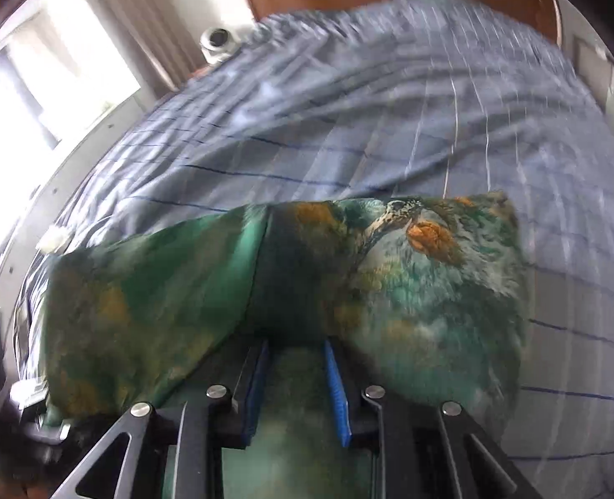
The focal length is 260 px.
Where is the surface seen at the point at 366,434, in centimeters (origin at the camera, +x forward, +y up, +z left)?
(5.8, -5.3, -1.8)

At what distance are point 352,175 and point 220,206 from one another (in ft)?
0.51

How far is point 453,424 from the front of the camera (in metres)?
0.05

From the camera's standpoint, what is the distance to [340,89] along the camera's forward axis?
0.40 meters

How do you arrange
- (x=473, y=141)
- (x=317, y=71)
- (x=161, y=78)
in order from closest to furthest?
(x=473, y=141) → (x=317, y=71) → (x=161, y=78)

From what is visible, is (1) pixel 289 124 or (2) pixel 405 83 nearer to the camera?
(1) pixel 289 124

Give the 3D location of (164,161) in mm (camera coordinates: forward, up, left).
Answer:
(411, 174, 265)

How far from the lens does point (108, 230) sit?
32.4 centimetres

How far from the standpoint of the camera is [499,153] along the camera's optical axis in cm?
24.9

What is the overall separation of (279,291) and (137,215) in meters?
0.31

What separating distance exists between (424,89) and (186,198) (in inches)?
17.30

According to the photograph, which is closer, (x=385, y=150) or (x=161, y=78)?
(x=385, y=150)

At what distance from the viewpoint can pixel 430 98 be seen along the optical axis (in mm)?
343

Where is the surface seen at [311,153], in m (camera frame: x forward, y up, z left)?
(0.312, 0.123, -0.006)

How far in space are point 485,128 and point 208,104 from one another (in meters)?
0.60

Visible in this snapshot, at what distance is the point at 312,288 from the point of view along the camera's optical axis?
11.8cm

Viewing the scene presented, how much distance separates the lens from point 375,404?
0.07 metres

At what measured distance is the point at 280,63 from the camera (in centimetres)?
61.2

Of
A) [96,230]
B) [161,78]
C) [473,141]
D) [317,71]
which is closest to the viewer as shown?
[473,141]

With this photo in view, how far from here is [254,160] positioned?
30.9 cm

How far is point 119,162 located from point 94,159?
1.47 metres

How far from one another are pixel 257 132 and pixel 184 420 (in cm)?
35.5

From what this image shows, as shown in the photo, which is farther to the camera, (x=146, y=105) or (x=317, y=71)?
(x=146, y=105)
